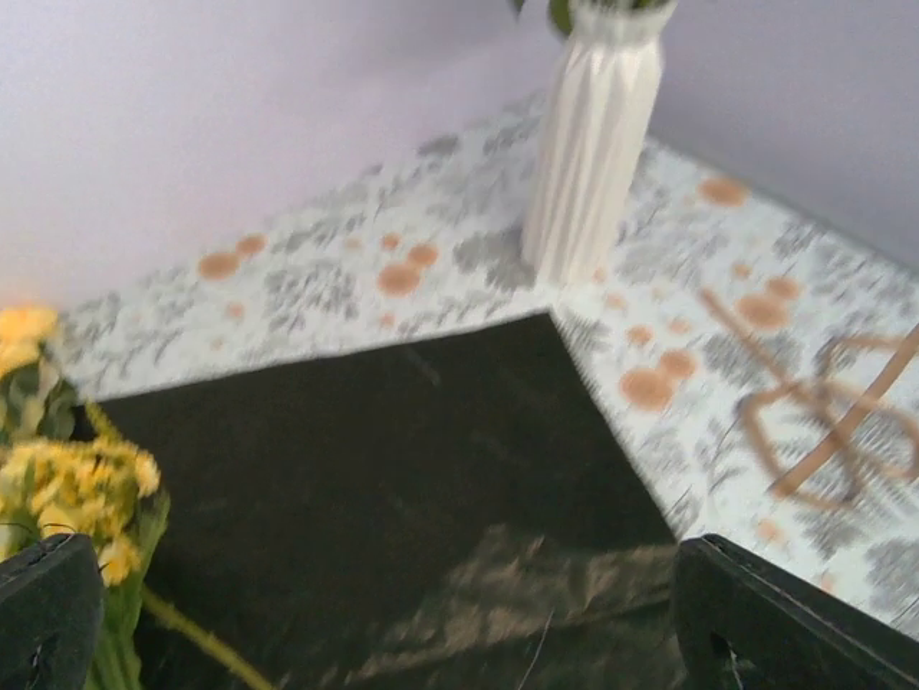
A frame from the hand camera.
**Question:** Turning the photo 90 degrees so its right edge becomes the bottom, would the vase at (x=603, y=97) be above or below the gripper?
**Answer:** Below

**Question:** To group a napkin with the vase, which side of the photo, right or left, should it be placed on?
**Answer:** Right

